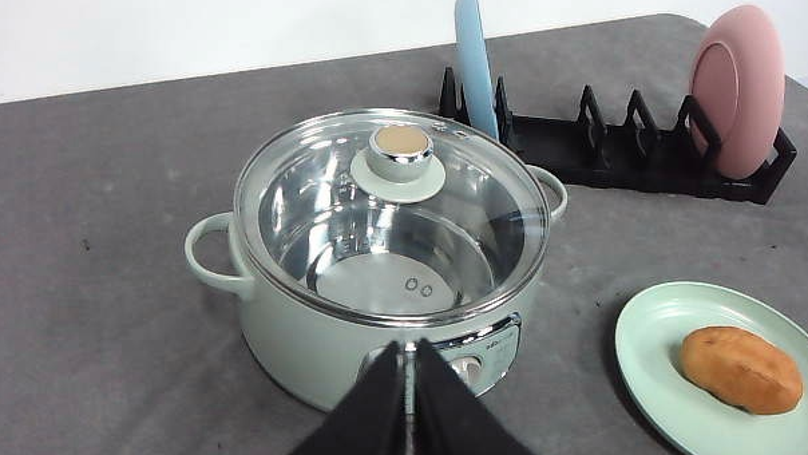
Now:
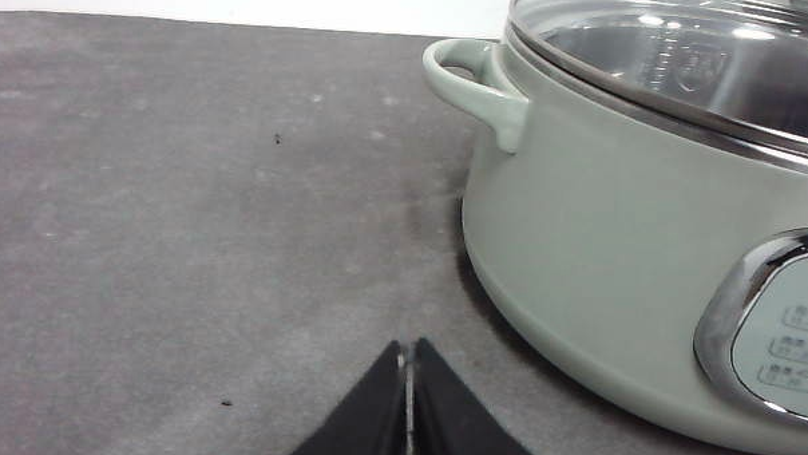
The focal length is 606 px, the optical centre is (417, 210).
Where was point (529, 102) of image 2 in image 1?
[253, 279]
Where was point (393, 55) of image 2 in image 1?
[167, 113]
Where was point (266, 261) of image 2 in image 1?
[109, 369]
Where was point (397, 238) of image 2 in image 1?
[200, 321]
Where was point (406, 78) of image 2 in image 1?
[182, 142]
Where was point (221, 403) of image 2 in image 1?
out of view
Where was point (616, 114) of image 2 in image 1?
[293, 301]
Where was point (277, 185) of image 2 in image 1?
[99, 295]
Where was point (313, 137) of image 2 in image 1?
[116, 235]
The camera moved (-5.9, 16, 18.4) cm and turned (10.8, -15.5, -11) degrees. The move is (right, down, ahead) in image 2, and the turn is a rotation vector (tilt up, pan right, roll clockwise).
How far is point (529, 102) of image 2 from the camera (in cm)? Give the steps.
In image 1: (253, 279)
Lens distortion: small
Without the rotation = (253, 279) rotated by (-10.8, 15.5, 11) degrees = (396, 376)
Disparity in y = 376 − 102 = 274 px
Pixels from centre = 376 − 210 = 166 px
Depth = (focal length × move down − pixels from centre × move ahead) ÷ disparity = (606 × 16 − 166 × 18.4) ÷ 274 = (9696 − 3054.4) ÷ 274 = 6641.6 ÷ 274 = 24.2 cm
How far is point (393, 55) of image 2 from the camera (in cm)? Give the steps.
In image 1: (167, 113)
Lens distortion: small
Without the rotation = (167, 113) rotated by (-10.8, 15.5, 11) degrees = (356, 204)
Disparity in y = 204 − 55 = 149 px
Pixels from centre = 204 − 210 = -6 px
Depth = (focal length × move down − pixels from centre × move ahead) ÷ disparity = (606 × 16 − (-6) × 18.4) ÷ 149 = (9696 − (-110.4)) ÷ 149 = 9806.4 ÷ 149 = 65.8 cm
